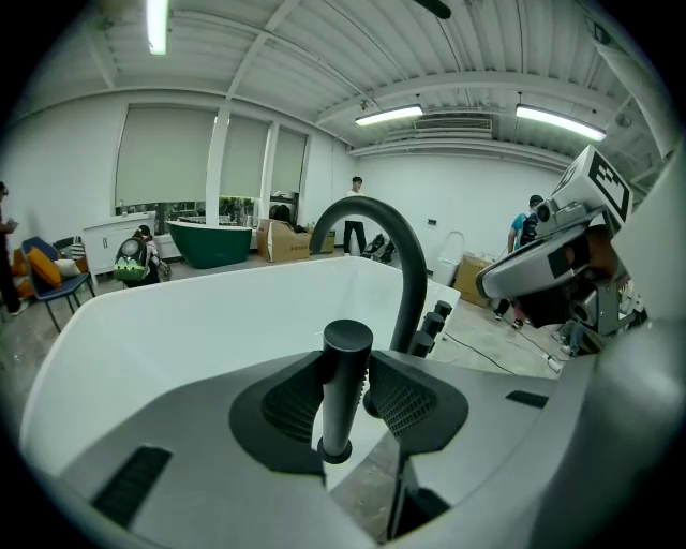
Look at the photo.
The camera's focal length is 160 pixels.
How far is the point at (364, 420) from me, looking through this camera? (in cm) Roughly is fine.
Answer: Close to 38 centimeters.
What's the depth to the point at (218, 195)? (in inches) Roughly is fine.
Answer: It's 81 inches away.
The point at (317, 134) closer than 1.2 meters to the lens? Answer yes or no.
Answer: No
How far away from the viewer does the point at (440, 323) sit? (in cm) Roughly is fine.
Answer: Estimated at 32 centimeters.
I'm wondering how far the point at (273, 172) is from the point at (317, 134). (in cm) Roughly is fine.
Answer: Around 128 centimeters.
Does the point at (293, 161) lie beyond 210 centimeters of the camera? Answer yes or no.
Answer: Yes
